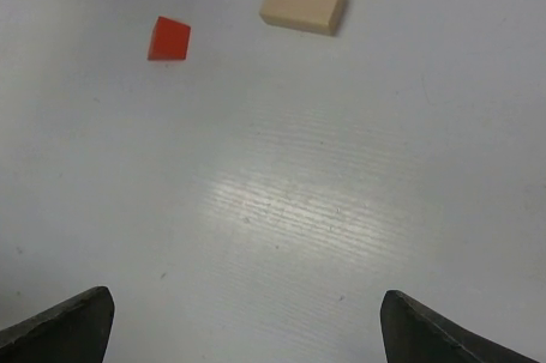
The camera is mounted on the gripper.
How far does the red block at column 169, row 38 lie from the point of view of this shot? 391 mm
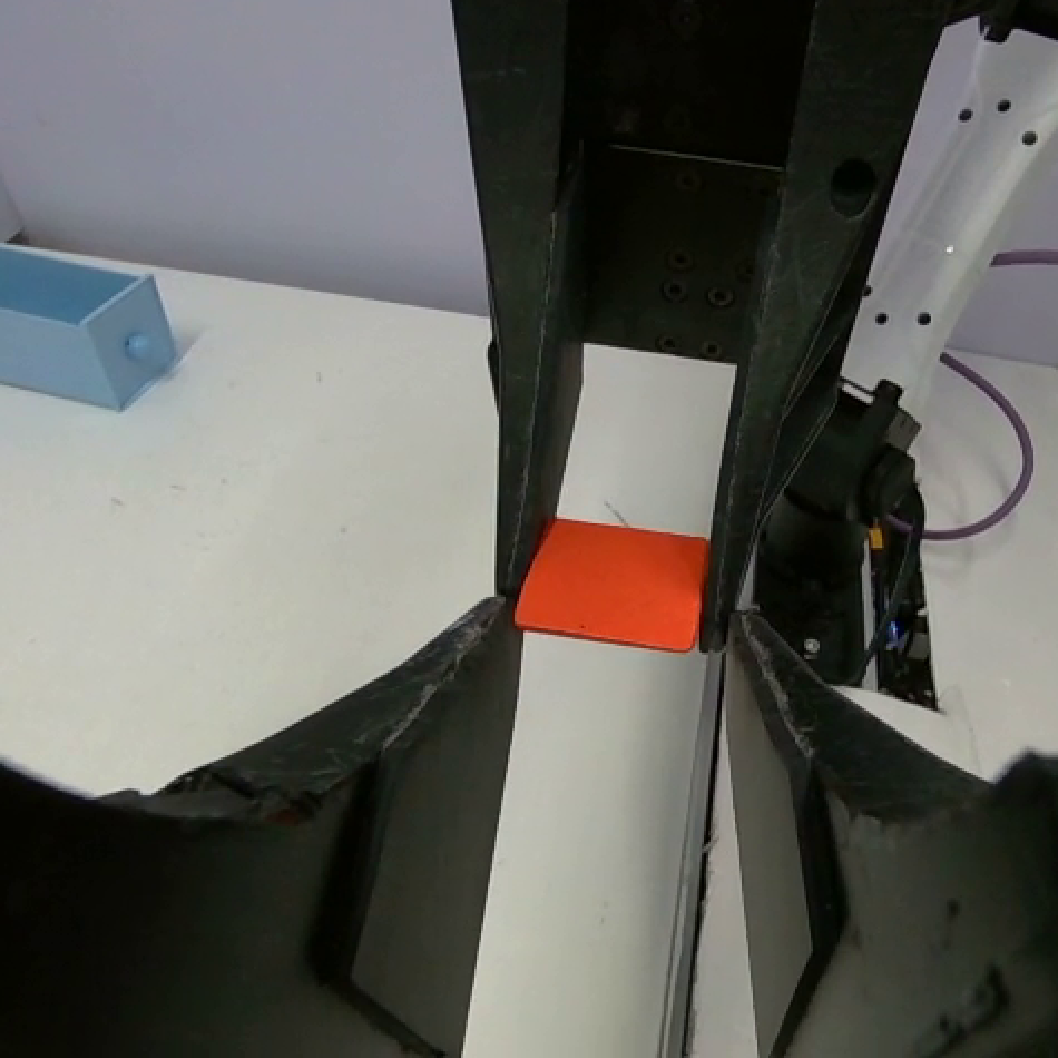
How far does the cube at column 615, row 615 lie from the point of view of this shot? 144 mm
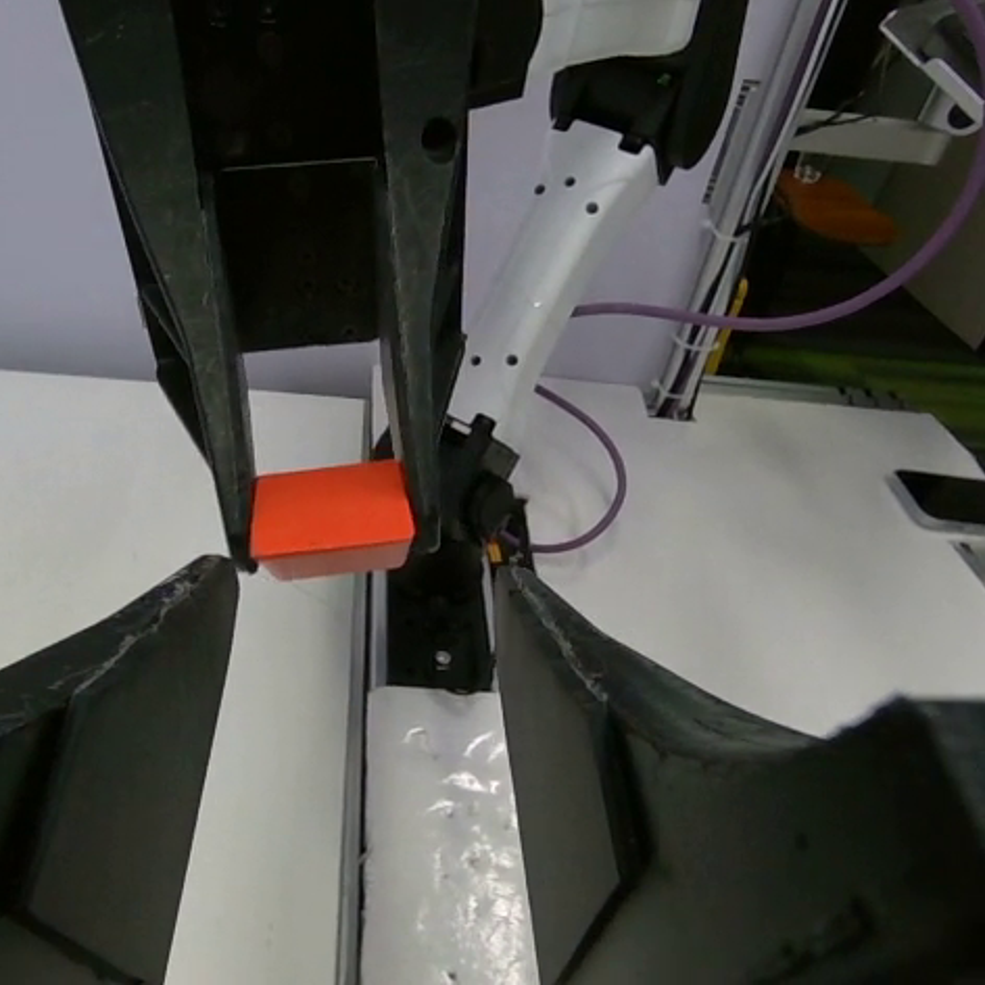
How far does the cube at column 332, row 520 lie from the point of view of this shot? 153 mm
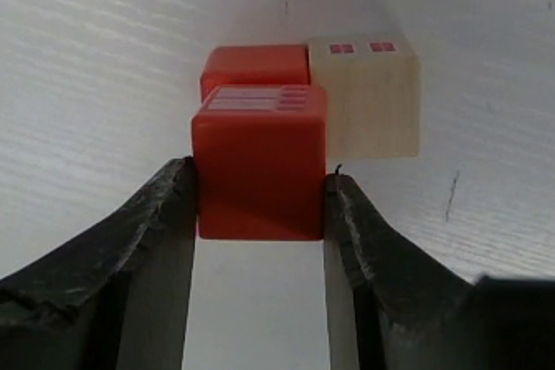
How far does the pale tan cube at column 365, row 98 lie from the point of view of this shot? 177 mm
